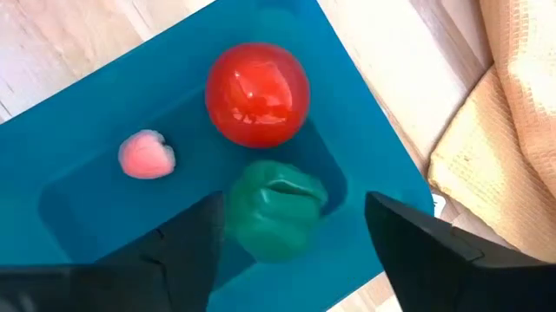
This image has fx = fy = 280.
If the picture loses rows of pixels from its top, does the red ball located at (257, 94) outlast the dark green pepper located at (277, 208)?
No.
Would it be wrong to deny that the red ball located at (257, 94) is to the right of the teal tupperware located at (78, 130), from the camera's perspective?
Yes.
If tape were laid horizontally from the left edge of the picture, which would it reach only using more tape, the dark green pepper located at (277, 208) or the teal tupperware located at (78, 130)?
The dark green pepper.
